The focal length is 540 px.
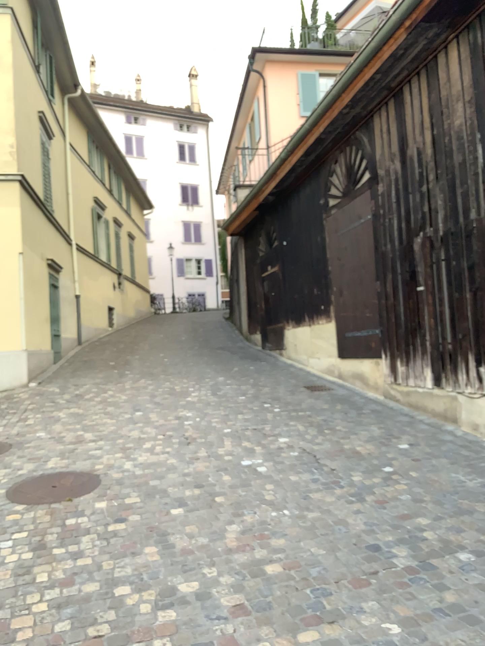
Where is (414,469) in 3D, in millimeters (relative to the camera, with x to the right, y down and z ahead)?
(1441, 1252, 4594)

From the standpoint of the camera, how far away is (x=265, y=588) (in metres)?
2.83

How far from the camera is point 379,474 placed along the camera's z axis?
450 cm

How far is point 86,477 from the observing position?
4.66 meters

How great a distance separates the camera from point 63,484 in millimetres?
4488

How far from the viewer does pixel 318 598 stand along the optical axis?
8.91 ft

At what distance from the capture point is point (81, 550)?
3316mm

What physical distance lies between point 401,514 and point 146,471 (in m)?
2.21

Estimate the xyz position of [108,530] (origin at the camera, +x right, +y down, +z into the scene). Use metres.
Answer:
(-0.89, 1.38, 3.59)

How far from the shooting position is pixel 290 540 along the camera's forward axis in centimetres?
335

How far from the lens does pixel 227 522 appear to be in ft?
12.0

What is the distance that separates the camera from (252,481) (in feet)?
14.5

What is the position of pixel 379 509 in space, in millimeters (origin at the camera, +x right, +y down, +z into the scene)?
(938, 1309, 3773)

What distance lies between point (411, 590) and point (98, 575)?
1.68 m
